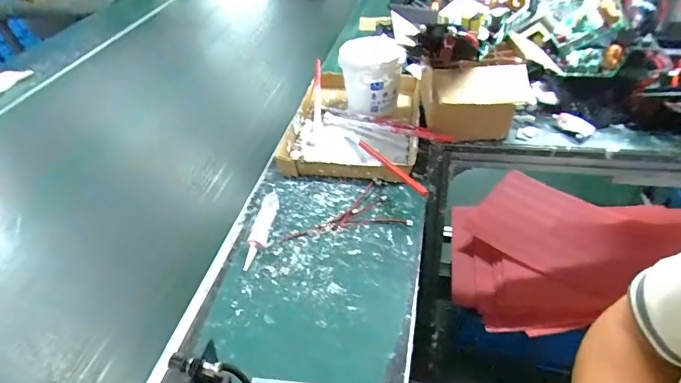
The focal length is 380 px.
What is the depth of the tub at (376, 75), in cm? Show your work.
Edges: (373, 36), (373, 116)
Actual span ≈ 16.2 cm
Apparent span = 116 − 36 = 80 px
Distance from the camera = focal length × actual span ÷ apparent span = 380 × 16.2 ÷ 80 = 77.0 cm
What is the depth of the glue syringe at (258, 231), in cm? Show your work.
Edges: (272, 190), (247, 270)
Actual span ≈ 12.5 cm
Apparent span = √((272 − 247)² + (270 − 190)²) = 84 px
Distance from the camera = focal length × actual span ÷ apparent span = 380 × 12.5 ÷ 84 = 56.5 cm
